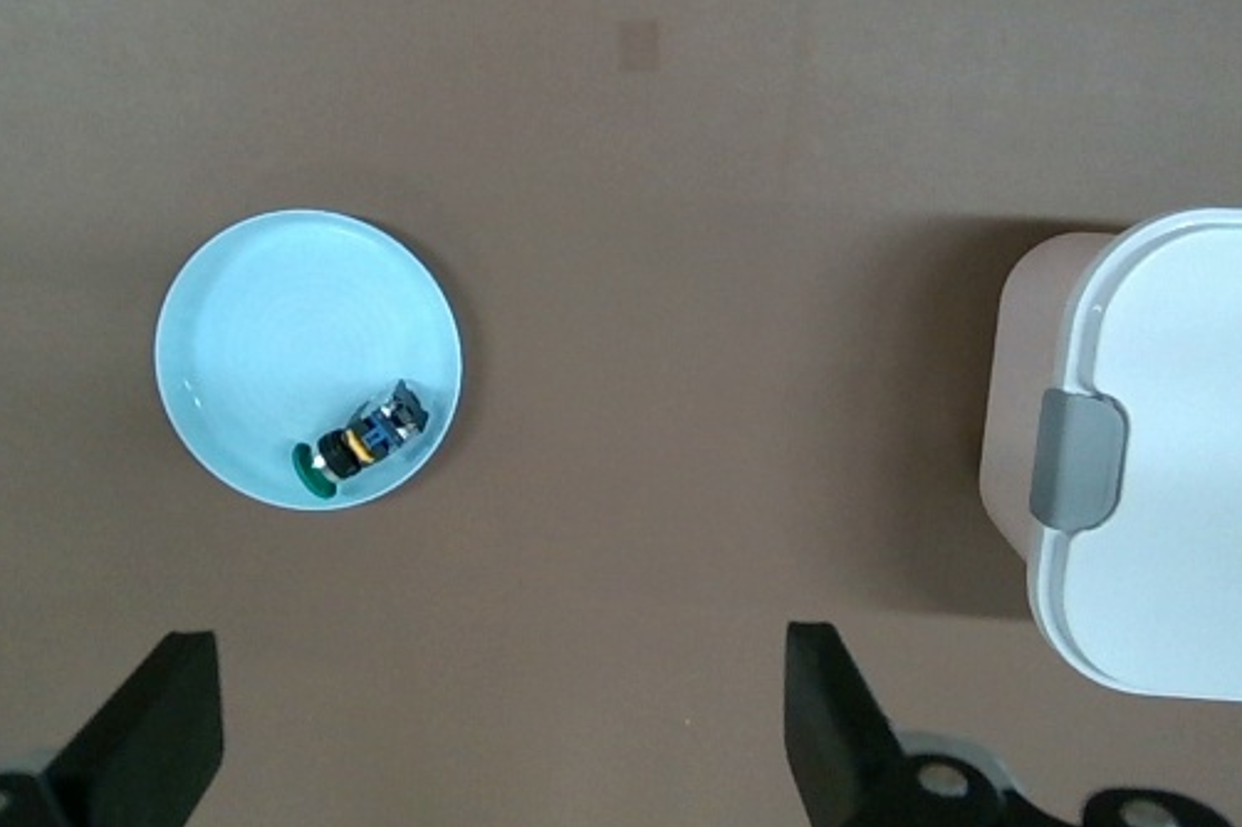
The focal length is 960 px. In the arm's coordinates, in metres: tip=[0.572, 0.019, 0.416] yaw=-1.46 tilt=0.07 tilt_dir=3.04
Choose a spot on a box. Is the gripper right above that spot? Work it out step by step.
Box: pixel (1193, 422)
Going straight down, the gripper lands at: (563, 275)
Error right in the image ≈ 0.288 m
Error up in the image ≈ -0.050 m
Image right, in the arm's axes = (cos(yaw), sin(yaw)) = (cos(-1.46), sin(-1.46)) = (0.111, -0.994)
Image up, in the arm's axes = (-sin(yaw), cos(yaw)) = (0.994, 0.111)
Move = error right * image right + error up * image up = 0.288 * (0.111, -0.994) + (-0.050) * (0.994, 0.111) = (-0.018, -0.292) m
Goal = tip + move = (0.572, 0.019) + (-0.018, -0.292) = (0.554, -0.273) m
Length of the move = sqrt((-0.018)^2 + (-0.292)^2) = 0.293 m
Lined up (within 0.02 m)? 0.293 >= 0.02, so no
